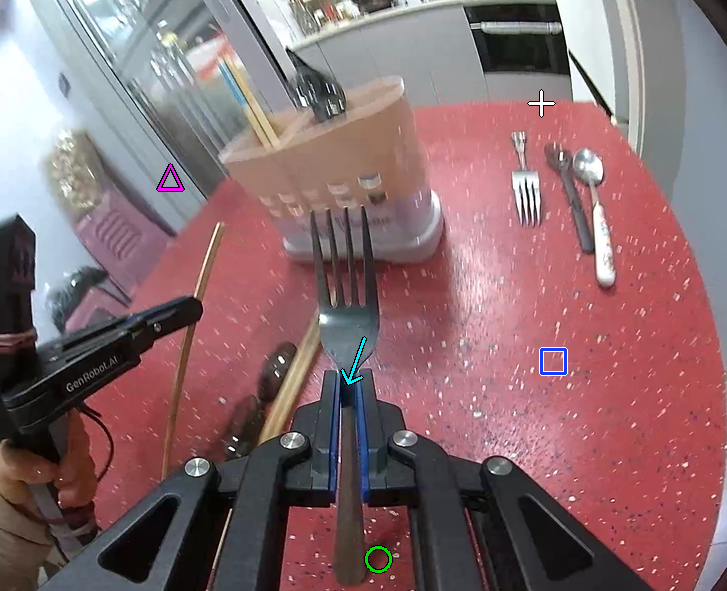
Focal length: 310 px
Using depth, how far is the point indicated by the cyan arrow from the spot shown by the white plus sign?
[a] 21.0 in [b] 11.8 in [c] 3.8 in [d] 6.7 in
a
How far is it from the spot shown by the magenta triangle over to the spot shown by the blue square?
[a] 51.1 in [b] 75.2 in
a
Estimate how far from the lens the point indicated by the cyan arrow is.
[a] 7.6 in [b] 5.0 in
b
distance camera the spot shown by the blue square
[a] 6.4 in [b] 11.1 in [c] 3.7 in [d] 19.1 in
a
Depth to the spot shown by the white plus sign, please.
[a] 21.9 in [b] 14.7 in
b
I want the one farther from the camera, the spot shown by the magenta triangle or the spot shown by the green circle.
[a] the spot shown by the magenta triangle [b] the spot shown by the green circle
a
